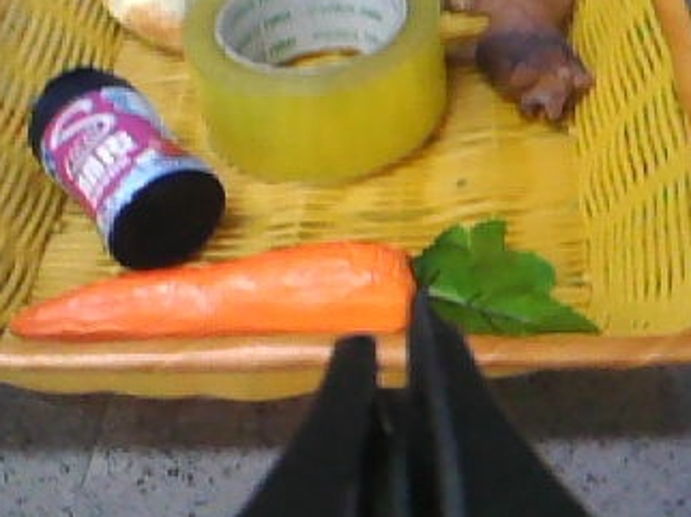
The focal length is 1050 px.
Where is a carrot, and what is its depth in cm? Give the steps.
Location: (333, 286)
Endpoints: (62, 295), (412, 285)
Size in pixels = sqrt((412 - 62)^2 + (295 - 285)^2) = 350 px
Physical size ≈ 12.2 cm
Depth = focal length * physical size / size in pixels = 1050 * 12.2 / 350 = 36.6 cm
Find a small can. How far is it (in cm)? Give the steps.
Location: (153, 200)
Endpoints: (47, 87), (194, 249)
Size in pixels = sqrt((194 - 47)^2 + (249 - 87)^2) = 219 px
Physical size ≈ 8.7 cm
Depth = focal length * physical size / size in pixels = 1050 * 8.7 / 219 = 41.7 cm
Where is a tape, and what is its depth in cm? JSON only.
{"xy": [305, 39], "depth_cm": 49.6}
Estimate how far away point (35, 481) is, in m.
0.35
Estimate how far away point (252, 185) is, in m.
0.44
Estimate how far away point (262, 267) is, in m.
0.36
